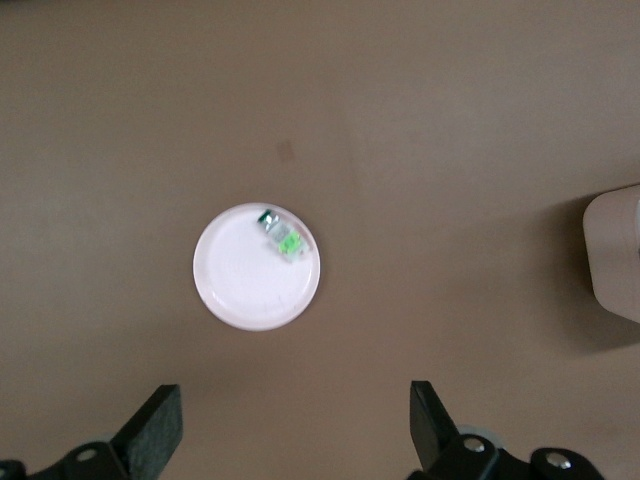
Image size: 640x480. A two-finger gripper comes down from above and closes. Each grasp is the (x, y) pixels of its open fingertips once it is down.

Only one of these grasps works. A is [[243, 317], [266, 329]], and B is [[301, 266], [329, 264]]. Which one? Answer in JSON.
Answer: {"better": "B", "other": "slips"}

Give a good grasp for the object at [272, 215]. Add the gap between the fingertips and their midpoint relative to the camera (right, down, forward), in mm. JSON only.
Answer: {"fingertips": [[265, 245], [286, 202]], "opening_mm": 71, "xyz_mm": [-70, -30, 576]}

